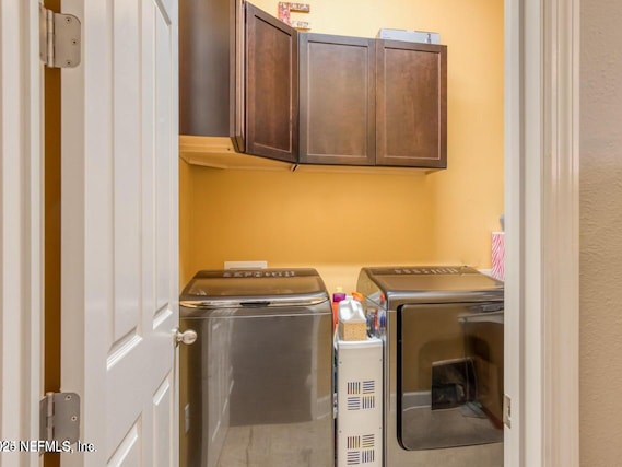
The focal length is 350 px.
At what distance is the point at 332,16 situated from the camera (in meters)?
2.15

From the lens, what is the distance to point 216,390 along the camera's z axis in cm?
143

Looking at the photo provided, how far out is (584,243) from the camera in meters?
0.61

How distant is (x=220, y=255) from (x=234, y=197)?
365 millimetres

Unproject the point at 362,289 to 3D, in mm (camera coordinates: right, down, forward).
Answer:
(309, 332, 2051)

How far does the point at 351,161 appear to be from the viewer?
6.27 ft

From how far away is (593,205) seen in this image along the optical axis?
0.62 meters

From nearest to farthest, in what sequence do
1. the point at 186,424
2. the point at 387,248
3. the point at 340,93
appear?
the point at 186,424 < the point at 340,93 < the point at 387,248

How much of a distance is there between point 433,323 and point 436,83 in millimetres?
1326

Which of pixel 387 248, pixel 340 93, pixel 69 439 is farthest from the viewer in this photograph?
pixel 387 248

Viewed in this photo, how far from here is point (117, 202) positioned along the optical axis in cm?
75

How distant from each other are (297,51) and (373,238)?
118 centimetres

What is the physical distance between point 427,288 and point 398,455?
745mm

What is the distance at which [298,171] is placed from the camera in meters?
2.19

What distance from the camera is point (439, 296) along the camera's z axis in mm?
1543

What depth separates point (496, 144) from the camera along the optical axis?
2.33 m

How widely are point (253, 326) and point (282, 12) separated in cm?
182

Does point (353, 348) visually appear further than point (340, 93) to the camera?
No

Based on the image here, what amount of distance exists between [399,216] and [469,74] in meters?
1.07

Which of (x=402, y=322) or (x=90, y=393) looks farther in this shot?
(x=402, y=322)

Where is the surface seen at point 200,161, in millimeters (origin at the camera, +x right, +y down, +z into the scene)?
(-625, -410, 2002)

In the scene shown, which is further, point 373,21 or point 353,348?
point 373,21

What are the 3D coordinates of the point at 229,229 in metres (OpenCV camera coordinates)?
(-0.50, -0.03, 2.15)
